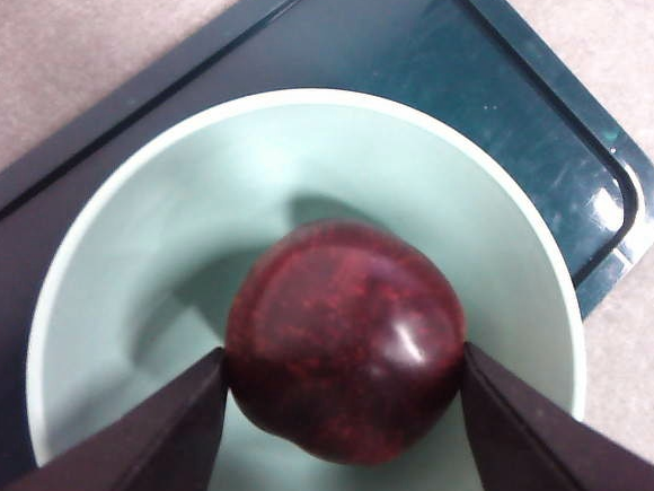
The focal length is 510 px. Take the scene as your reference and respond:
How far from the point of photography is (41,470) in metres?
0.077

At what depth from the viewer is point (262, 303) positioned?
114 millimetres

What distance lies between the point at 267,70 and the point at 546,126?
10.7 cm

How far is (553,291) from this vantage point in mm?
126

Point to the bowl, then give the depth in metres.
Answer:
[147, 248], 0.137 metres

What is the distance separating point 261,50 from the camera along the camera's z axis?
18.6 cm

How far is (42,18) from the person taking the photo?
0.586 feet

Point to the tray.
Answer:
(484,67)

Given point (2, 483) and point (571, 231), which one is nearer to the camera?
point (2, 483)

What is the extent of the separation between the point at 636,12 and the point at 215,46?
0.567 ft

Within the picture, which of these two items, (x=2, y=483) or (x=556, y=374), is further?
(x=2, y=483)

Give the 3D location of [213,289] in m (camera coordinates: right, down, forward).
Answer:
(-0.036, 0.014, 0.165)

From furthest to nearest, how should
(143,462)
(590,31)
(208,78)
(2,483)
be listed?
(590,31)
(208,78)
(2,483)
(143,462)

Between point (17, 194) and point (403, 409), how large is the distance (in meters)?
0.138

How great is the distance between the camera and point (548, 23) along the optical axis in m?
0.203

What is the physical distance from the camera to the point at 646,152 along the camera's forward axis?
0.199 m

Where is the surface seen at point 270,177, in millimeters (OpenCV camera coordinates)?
(-17, -20, 149)

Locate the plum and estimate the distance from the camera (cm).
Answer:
(347,341), 10.5 cm

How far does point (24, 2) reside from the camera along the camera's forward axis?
0.586 feet
